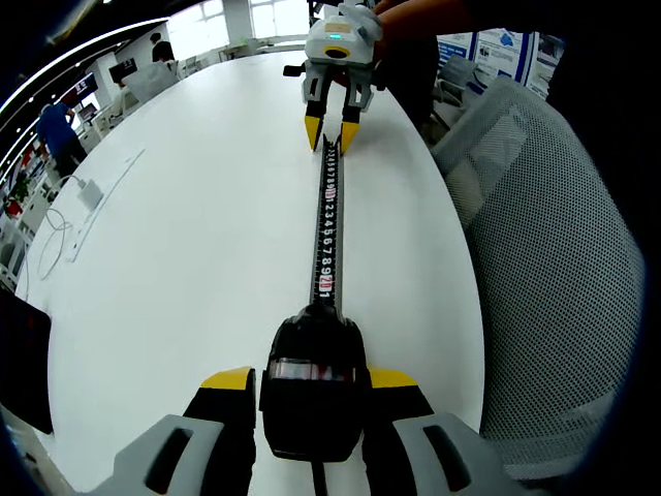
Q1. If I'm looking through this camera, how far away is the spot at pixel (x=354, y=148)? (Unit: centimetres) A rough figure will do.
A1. 28 centimetres, roughly.

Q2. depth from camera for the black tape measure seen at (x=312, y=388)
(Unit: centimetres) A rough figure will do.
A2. 7 centimetres.

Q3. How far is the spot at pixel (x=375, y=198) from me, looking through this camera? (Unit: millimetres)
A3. Estimated at 232 millimetres.

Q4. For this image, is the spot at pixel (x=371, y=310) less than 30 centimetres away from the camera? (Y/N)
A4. Y

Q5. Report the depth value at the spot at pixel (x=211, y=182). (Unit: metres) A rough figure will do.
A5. Roughly 0.25 metres from the viewpoint.

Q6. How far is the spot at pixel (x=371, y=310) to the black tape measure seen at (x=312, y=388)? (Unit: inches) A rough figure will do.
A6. roughly 4 inches

